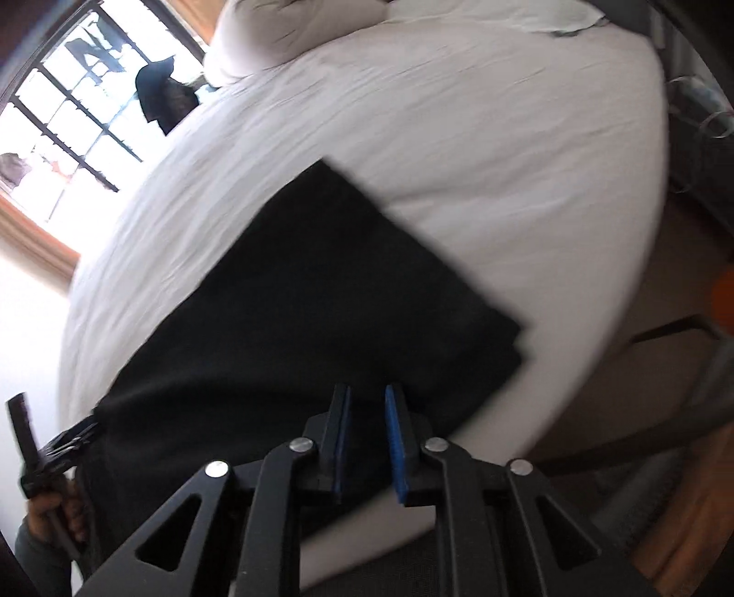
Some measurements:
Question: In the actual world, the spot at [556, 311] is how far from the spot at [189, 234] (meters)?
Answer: 0.370

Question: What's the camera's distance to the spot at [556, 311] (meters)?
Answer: 0.126

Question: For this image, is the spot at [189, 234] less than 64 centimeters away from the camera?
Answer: yep

